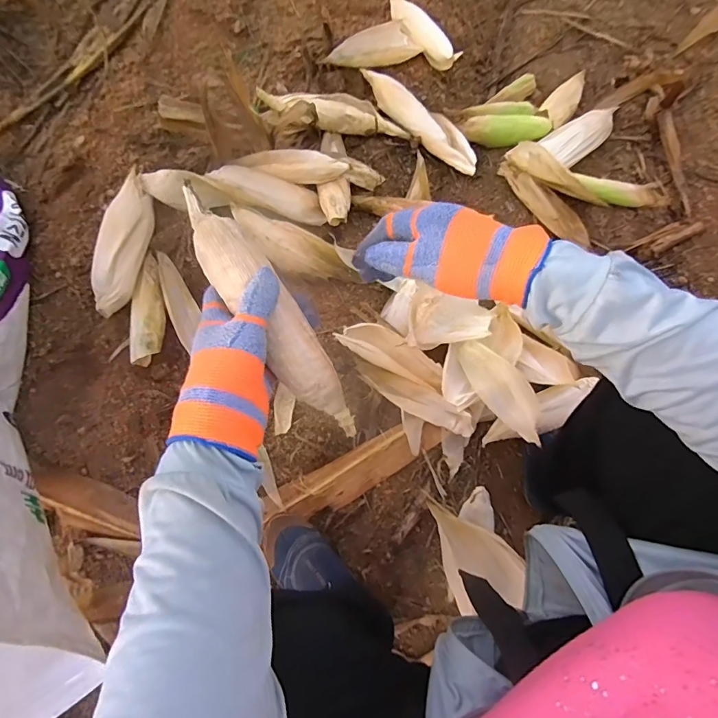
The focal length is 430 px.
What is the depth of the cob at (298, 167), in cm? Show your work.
Edge pixels: (235, 164), (348, 164)
Actual size ≈ 21.1 cm
Size in the image = 348 - 235 = 113 px
Distance from the camera = focal length * actual size / size in the image = 430 * 21.1 / 113 = 80.3 cm
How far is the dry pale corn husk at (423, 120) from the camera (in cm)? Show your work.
Edge pixels: (361, 70), (475, 171)
Actual size ≈ 30.7 cm
Size in the image = sqrt((475 - 361)^2 + (171 - 70)^2) = 152 px
Distance from the camera = focal length * actual size / size in the image = 430 * 30.7 / 152 = 86.8 cm
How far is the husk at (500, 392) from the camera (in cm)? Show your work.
Edge pixels: (451, 347), (539, 441)
Actual size ≈ 21.0 cm
Size in the image = sqrt((539 - 451)^2 + (441 - 347)^2) = 129 px
Distance from the camera = focal length * actual size / size in the image = 430 * 21.0 / 129 = 70.0 cm
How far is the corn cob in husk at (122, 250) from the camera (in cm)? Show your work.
Edge pixels: (140, 176), (97, 311)
Actual size ≈ 24.5 cm
Size in the image = sqrt((140 - 97)^2 + (311 - 176)^2) = 142 px
Distance from the camera = focal length * actual size / size in the image = 430 * 24.5 / 142 = 74.2 cm
